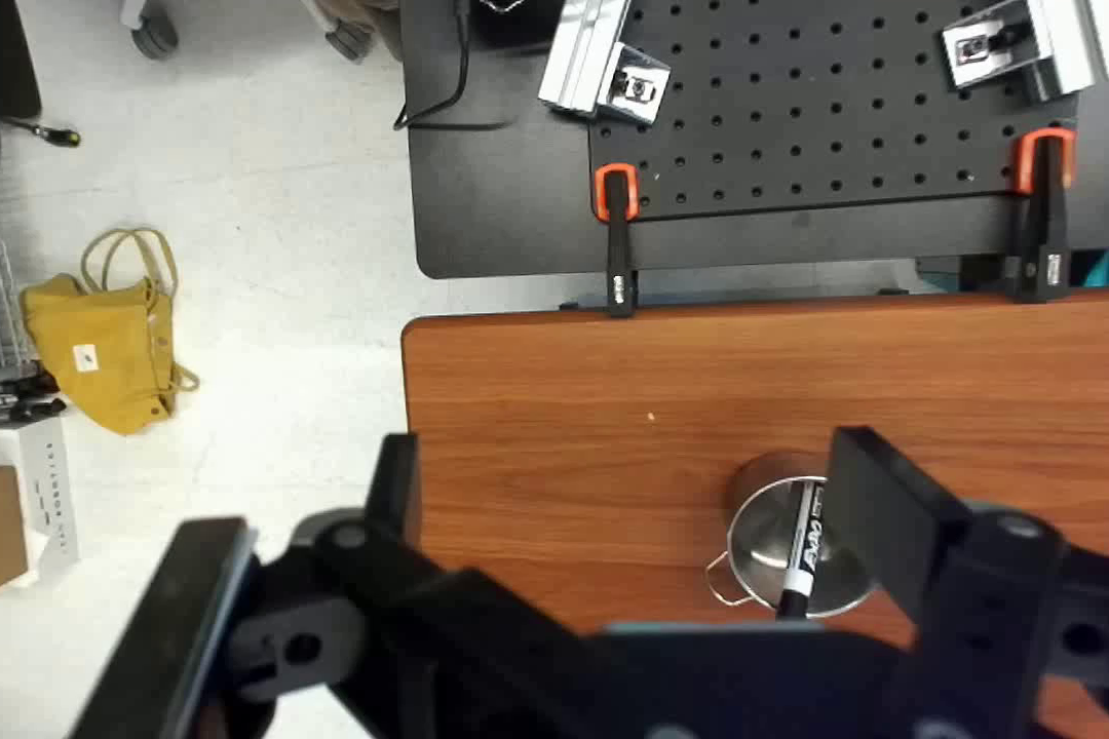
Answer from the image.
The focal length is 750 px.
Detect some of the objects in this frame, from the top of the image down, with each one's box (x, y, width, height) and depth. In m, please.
black perforated board: [590, 0, 486, 219]; 0.523 m
silver metal bracket: [538, 0, 133, 124]; 0.518 m
black orange clamp: [1009, 127, 67, 176]; 0.480 m
black orange clamp: [594, 163, 46, 155]; 0.552 m
yellow bag: [22, 229, 176, 206]; 1.515 m
metal cup: [705, 452, 170, 166]; 0.559 m
black marker: [776, 480, 48, 139]; 0.514 m

